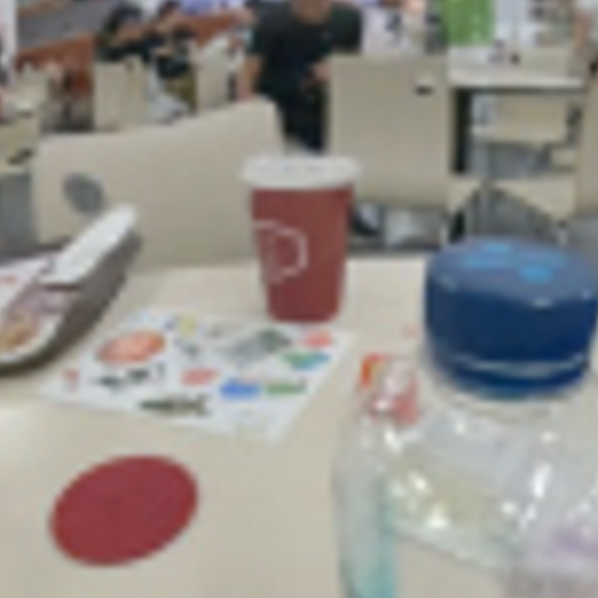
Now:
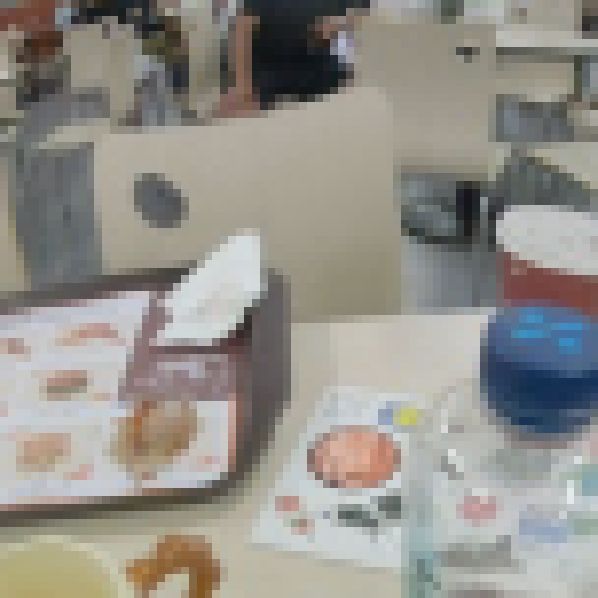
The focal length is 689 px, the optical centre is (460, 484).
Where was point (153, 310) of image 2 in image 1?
[48, 264]
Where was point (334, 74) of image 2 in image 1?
[323, 116]
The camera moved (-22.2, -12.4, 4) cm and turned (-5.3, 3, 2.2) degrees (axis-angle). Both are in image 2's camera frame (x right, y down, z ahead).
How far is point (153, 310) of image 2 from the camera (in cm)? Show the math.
Match in image 1: (48, 264)
Lens distortion: too large to triangulate
Depth by eye ≈ 52.9 cm
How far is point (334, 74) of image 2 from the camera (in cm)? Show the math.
Match in image 1: (323, 116)
Lens distortion: too large to triangulate
Depth by eye ≈ 221.1 cm
